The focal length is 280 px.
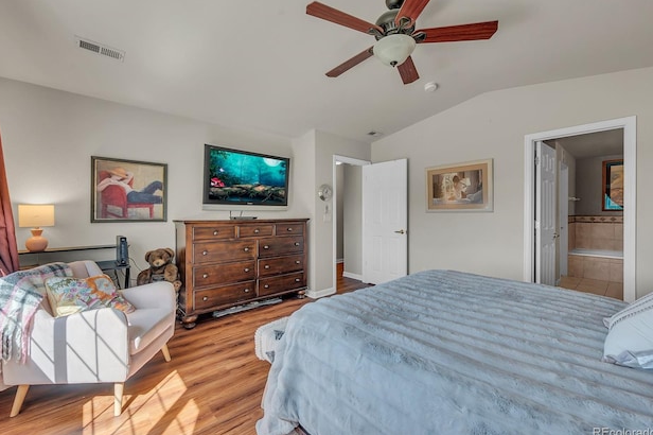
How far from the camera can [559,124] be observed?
310 cm

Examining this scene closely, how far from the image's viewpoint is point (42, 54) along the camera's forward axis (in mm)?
2184

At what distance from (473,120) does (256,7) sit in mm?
2974

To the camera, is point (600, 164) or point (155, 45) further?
point (600, 164)

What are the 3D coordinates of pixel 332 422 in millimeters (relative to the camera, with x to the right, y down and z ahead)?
(22, 835, 1142)

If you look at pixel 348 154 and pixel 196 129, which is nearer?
pixel 196 129

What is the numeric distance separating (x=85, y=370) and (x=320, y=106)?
322cm

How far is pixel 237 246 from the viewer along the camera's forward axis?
3326 millimetres

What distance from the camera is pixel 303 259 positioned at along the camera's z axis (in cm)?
399

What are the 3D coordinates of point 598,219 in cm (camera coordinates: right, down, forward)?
(508, 3, 530)

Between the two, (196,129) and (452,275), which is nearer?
(452,275)

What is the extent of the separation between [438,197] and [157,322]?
3.63 m

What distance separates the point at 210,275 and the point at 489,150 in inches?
146

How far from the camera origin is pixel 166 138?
130 inches

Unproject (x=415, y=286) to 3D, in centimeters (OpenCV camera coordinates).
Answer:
(61, 48, 195)

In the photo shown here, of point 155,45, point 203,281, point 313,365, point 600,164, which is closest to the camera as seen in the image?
point 313,365

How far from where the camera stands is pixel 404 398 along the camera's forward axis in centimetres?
97

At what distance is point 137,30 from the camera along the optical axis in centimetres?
204

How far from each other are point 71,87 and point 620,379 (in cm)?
419

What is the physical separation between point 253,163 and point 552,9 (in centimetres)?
334

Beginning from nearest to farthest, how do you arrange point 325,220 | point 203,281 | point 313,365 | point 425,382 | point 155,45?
1. point 425,382
2. point 313,365
3. point 155,45
4. point 203,281
5. point 325,220

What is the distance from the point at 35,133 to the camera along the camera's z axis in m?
2.55

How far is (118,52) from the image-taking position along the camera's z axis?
2.22 m
